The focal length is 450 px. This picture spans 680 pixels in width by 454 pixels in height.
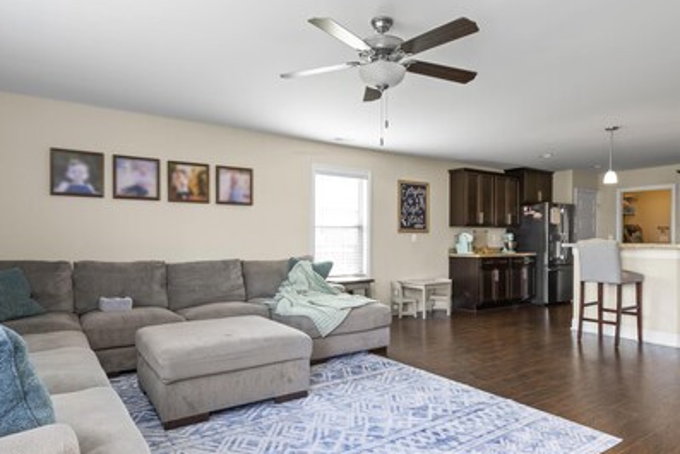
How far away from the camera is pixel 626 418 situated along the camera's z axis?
2694mm

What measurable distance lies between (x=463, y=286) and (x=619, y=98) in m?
3.61

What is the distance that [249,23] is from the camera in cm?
273

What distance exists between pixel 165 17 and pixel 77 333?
87.3 inches

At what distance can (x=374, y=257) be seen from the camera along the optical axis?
20.9 feet

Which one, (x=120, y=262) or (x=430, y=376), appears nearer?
(x=430, y=376)

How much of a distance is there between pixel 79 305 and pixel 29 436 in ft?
10.5

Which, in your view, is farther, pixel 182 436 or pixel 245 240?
pixel 245 240

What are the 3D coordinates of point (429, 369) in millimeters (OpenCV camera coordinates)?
(762, 1222, 3752)

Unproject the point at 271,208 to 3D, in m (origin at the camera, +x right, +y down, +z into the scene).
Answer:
(-0.85, -0.22, 5.54)

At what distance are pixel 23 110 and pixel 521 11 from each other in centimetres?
426

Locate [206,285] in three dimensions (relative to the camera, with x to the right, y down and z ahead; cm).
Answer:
(-138, 61, 458)

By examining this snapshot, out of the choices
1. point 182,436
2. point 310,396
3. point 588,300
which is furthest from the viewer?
point 588,300

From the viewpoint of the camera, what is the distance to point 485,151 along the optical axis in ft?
21.3

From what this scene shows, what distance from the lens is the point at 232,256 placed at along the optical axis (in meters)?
5.25

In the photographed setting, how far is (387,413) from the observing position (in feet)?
9.15

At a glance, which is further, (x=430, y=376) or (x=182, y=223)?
(x=182, y=223)

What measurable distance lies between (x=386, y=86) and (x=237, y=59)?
1171mm

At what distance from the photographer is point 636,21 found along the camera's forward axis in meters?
2.69

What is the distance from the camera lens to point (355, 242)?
6332mm

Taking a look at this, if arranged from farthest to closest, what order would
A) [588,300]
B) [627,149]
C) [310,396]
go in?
[627,149] → [588,300] → [310,396]

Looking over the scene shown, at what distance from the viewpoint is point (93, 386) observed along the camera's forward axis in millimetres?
2060

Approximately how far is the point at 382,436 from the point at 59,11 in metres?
3.06
